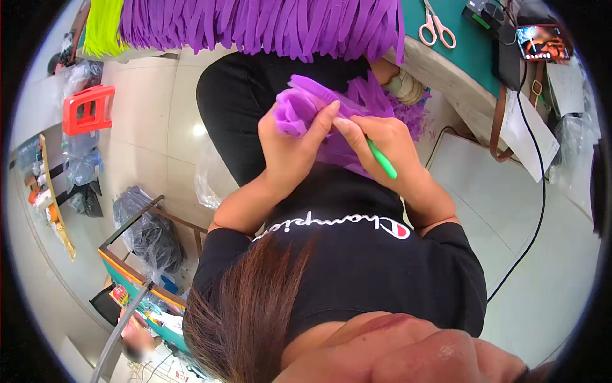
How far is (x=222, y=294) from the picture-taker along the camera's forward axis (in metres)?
0.19

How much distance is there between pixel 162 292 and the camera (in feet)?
2.04

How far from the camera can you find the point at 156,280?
3.828 ft

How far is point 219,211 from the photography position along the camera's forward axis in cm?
34.3

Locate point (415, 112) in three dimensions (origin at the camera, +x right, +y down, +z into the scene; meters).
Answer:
(0.473, -0.325, 0.718)

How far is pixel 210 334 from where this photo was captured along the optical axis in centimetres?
15.2

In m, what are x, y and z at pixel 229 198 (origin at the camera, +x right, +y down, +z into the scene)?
(-0.139, 0.019, 0.330)

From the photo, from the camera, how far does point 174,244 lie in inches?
51.90

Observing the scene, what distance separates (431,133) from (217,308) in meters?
1.18

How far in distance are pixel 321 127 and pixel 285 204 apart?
0.24 meters

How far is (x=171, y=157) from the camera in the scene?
1151 mm

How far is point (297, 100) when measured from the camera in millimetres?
163

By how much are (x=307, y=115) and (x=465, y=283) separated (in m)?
0.26

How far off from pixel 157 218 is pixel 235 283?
1.51 meters

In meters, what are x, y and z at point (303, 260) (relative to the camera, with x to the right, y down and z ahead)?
(-0.005, 0.082, 0.211)

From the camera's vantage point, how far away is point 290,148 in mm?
200
